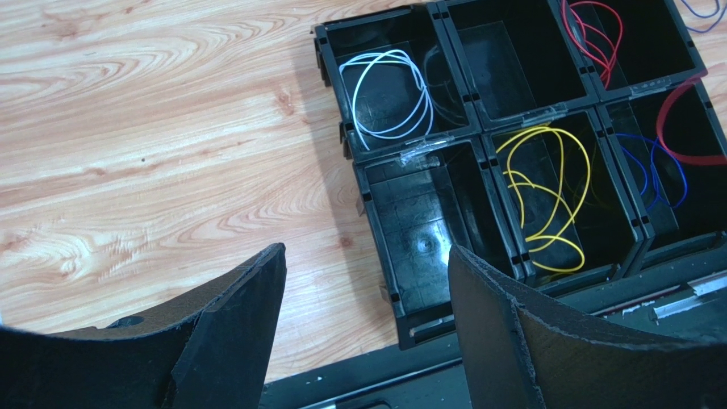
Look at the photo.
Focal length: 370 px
side offset from the gripper to the black organizer @ x=438, y=199 ... 0.08 m to the right
remaining end effector advance to the black organizer @ x=438, y=199 ... 0.19 m
